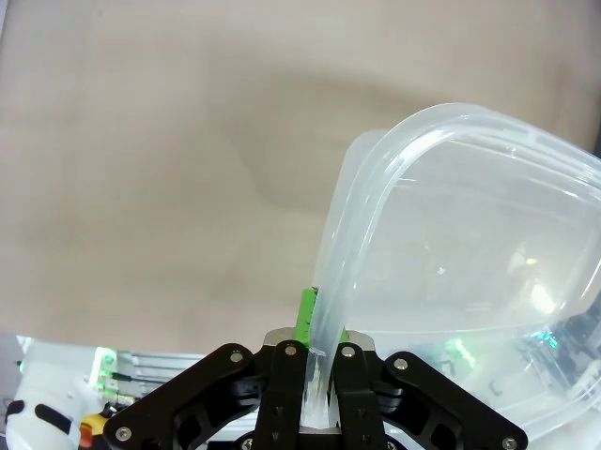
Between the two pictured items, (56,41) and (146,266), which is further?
(146,266)

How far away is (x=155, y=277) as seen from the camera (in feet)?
0.93

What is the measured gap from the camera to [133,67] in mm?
215

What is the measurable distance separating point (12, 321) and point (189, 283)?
0.19m

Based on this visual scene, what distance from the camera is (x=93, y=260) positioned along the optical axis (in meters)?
0.26

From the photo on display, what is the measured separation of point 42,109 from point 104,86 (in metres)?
0.05

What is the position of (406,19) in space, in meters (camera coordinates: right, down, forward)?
(0.107, -0.201, 0.265)

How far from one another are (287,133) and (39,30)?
0.23 m

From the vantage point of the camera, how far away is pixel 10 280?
0.23 meters

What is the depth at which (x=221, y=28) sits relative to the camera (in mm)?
227

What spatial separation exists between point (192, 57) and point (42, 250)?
204mm

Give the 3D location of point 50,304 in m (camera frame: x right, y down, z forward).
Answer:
(-0.225, 0.067, 0.255)

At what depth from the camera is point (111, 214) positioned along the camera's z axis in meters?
0.25

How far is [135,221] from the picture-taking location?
0.26 m

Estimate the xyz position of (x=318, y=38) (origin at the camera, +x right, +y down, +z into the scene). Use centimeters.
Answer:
(2.2, -16.4, 25.6)

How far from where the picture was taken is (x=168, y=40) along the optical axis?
217 mm

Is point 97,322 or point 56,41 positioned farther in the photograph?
point 97,322

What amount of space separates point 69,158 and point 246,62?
0.16 metres

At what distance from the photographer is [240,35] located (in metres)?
0.23

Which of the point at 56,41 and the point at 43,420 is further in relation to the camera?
the point at 43,420

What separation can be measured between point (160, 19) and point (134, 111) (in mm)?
74
